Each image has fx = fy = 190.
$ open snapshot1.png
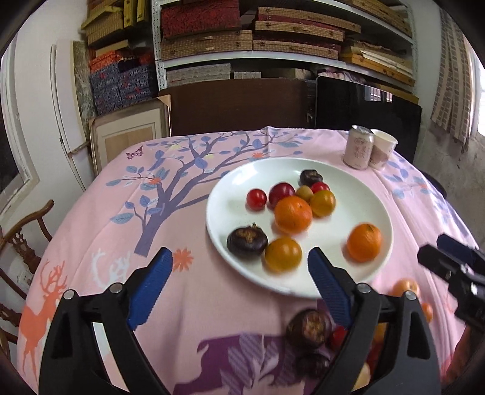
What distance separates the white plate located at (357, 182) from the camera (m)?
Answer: Approx. 0.266 meters
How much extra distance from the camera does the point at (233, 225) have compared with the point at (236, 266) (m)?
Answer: Approx. 0.075 meters
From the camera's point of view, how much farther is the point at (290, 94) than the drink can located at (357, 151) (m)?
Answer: Approx. 0.594 meters
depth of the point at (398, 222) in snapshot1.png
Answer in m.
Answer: Approx. 0.226 meters
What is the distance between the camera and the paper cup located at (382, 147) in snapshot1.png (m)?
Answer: Approx. 0.317 meters
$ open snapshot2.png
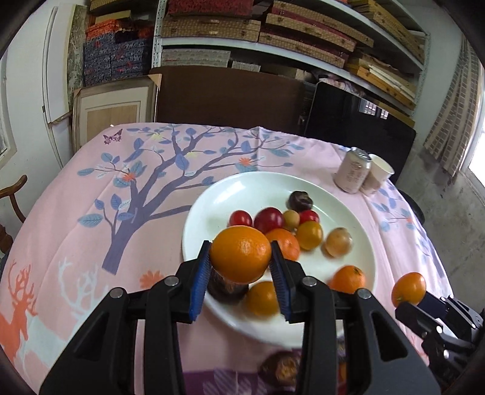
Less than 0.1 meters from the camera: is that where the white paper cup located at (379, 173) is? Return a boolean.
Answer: False
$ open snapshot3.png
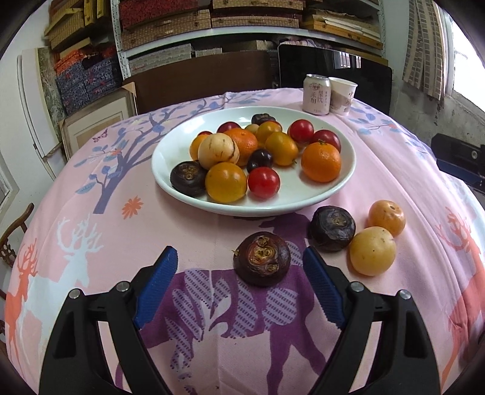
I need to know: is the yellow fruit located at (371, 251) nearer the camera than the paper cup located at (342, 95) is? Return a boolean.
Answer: True
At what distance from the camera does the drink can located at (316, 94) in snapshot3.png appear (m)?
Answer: Approx. 0.328 meters
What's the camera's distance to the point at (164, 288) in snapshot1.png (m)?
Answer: Approx. 0.178 meters
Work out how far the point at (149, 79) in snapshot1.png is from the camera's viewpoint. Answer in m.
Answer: Approx. 0.912 meters
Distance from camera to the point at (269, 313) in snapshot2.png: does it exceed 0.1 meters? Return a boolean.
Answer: True
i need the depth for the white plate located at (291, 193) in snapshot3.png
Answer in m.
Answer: Approx. 0.181 meters
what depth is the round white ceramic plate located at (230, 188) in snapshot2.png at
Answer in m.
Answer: Approx. 0.266 meters
